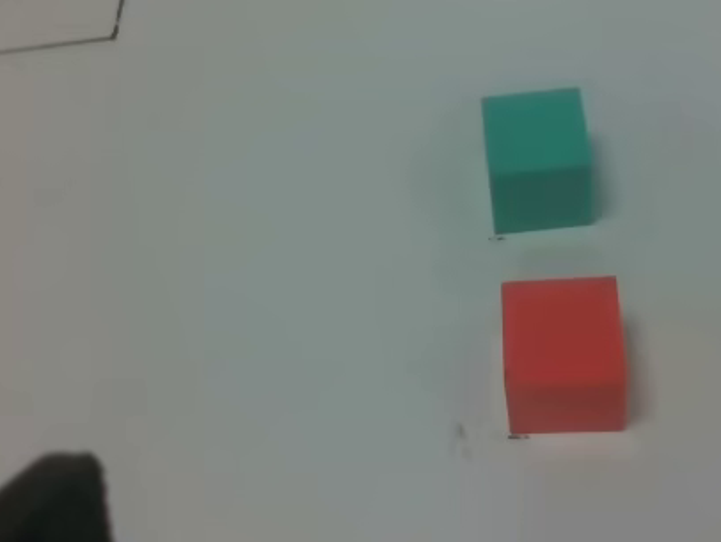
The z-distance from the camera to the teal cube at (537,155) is 39.0 cm.
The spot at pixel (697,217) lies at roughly 40.4 cm from the camera.
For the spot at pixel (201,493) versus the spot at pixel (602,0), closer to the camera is the spot at pixel (201,493).
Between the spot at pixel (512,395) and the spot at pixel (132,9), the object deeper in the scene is the spot at pixel (132,9).
